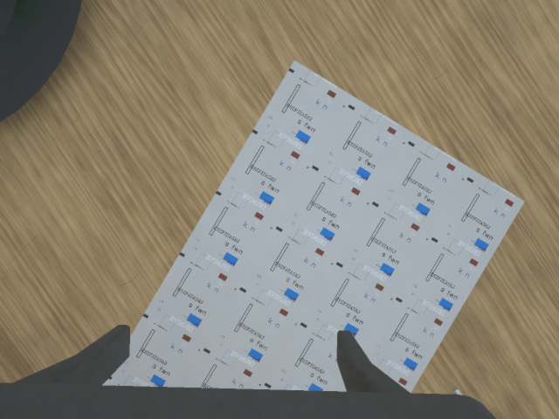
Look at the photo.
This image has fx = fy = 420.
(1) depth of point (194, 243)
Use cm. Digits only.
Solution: 31.8
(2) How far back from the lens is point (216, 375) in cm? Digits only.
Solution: 32.1
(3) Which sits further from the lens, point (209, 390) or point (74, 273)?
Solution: point (74, 273)
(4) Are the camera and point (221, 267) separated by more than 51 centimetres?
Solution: No
